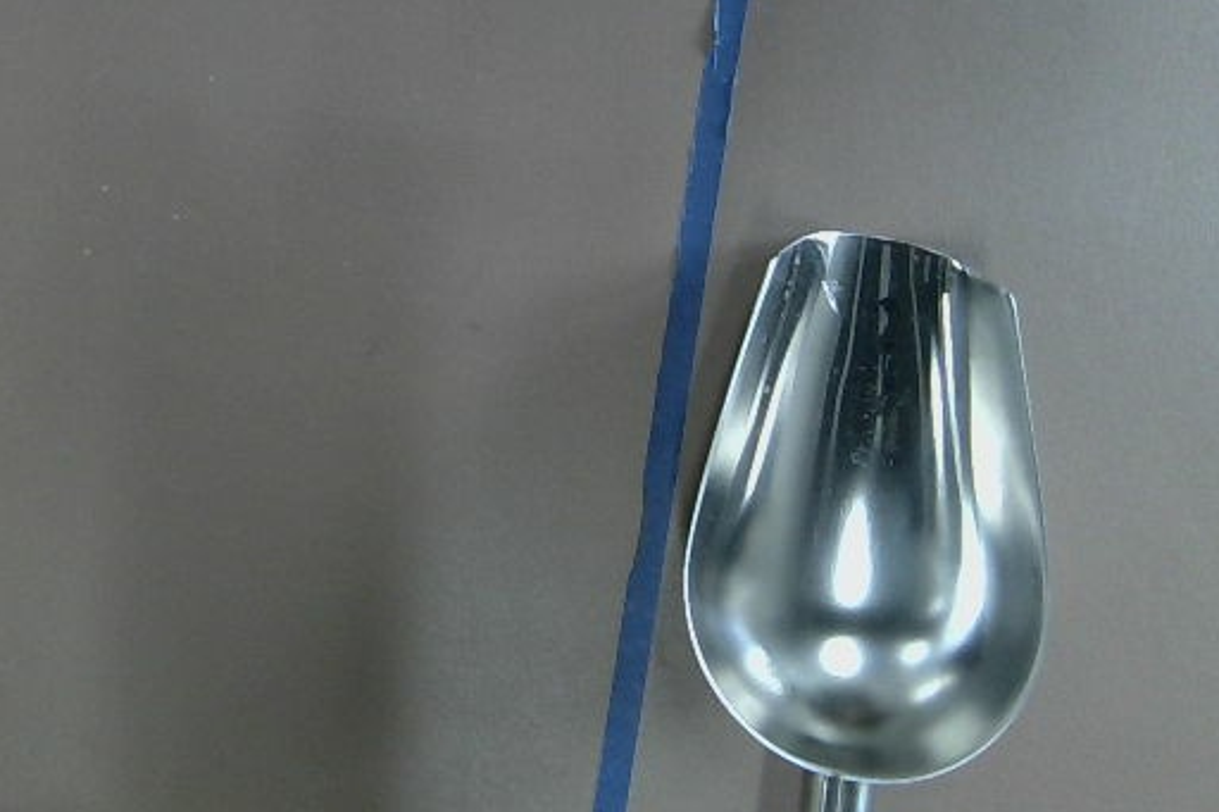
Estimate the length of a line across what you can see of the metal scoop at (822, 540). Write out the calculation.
Actual span ~ 9.9 cm
Edges: (685, 544), (1045, 535)
Span in the image = sqrt((1045 - 685)**2 + (544 - 535)**2) = 360 px
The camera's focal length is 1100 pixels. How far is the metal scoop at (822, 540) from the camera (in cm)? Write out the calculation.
Distance from the camera = focal length * actual span / span in the image = 1100 * 9.9 / 360 = 30.2 cm
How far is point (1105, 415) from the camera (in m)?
0.330
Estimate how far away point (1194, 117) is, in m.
0.327
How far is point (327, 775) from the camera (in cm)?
34.0
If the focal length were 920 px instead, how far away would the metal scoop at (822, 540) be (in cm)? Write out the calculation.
Distance from the camera = focal length * actual span / span in the image = 920 * 9.9 / 360 = 25.3 cm
